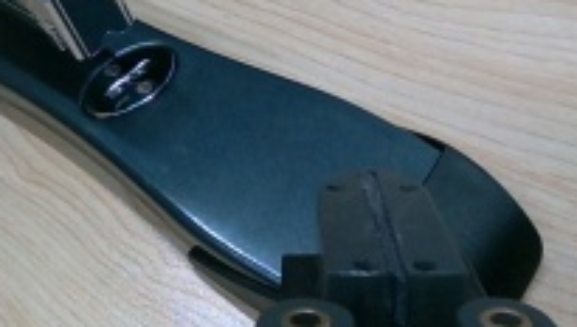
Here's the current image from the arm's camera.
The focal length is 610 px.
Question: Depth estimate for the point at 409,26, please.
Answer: 177 millimeters

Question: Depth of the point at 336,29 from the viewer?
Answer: 184 millimeters

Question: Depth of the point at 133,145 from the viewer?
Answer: 149 millimeters

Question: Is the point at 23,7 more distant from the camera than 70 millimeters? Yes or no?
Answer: yes

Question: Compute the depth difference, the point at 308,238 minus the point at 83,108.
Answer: -44 millimeters

